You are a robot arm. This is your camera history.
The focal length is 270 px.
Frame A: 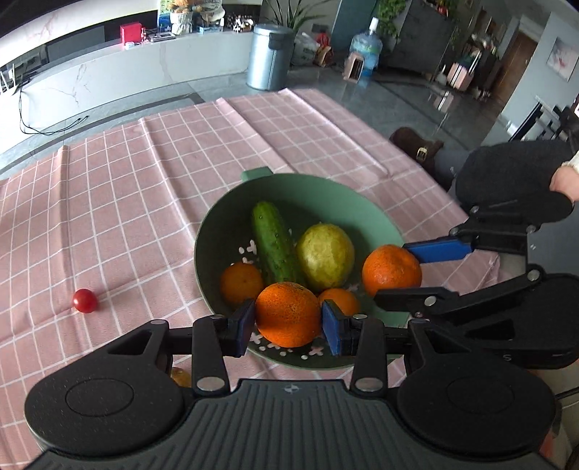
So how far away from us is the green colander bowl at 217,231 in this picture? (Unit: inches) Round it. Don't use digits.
nine inches
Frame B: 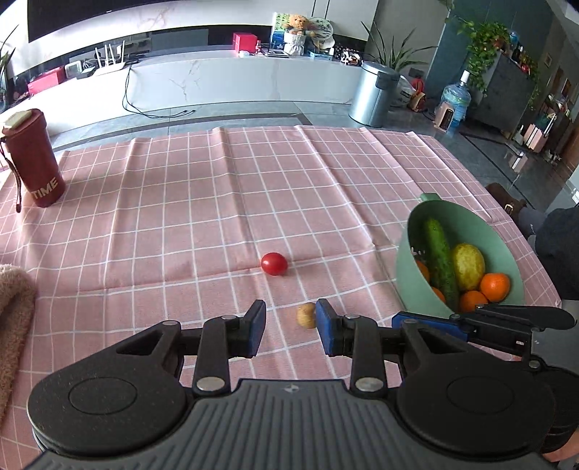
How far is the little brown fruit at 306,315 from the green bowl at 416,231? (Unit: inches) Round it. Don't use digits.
seven inches
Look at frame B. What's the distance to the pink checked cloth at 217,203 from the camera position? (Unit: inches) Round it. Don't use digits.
fourteen inches
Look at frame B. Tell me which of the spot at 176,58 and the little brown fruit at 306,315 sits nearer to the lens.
the little brown fruit at 306,315
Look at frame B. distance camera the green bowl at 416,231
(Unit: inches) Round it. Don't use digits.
thirteen inches
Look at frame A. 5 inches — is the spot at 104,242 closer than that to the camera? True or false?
false
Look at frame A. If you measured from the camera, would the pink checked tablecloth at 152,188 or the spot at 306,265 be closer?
the spot at 306,265
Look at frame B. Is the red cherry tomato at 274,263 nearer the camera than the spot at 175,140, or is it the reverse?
the red cherry tomato at 274,263
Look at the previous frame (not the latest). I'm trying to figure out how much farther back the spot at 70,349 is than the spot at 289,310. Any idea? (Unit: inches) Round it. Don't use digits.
two inches
